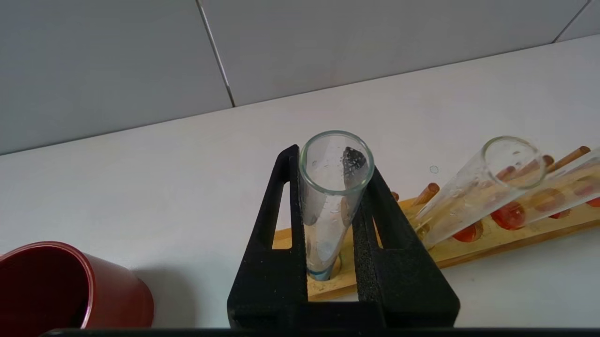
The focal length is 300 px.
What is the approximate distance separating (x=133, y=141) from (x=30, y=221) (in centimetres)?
12.3

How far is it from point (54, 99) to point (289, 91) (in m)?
0.23

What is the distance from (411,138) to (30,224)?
1.296 ft

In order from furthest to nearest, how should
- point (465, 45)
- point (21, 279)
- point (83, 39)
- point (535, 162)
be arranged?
point (465, 45), point (83, 39), point (21, 279), point (535, 162)

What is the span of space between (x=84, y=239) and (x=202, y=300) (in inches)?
5.24

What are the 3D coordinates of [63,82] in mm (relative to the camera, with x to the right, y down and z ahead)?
(-210, -75, 269)

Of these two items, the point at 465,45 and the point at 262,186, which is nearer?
the point at 262,186

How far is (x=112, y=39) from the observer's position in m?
0.24

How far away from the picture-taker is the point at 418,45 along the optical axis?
0.33 metres

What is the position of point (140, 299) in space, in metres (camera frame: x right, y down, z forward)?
(-0.118, 0.101, 0.225)

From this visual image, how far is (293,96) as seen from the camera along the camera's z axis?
0.36 meters

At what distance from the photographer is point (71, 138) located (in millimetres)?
336

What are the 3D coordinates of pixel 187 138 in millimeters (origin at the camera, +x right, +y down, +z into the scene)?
(-121, -31, 335)

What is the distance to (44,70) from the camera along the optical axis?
0.835 ft

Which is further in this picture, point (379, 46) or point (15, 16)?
point (379, 46)

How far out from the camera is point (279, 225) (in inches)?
11.04

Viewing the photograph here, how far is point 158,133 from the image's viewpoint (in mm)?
340

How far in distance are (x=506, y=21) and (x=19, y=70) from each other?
474 millimetres

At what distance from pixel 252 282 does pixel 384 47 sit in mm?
309

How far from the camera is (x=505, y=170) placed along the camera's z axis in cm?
10.2

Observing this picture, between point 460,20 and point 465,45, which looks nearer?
point 460,20

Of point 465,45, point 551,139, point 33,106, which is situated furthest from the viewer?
point 465,45

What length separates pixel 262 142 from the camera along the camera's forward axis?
0.33 m
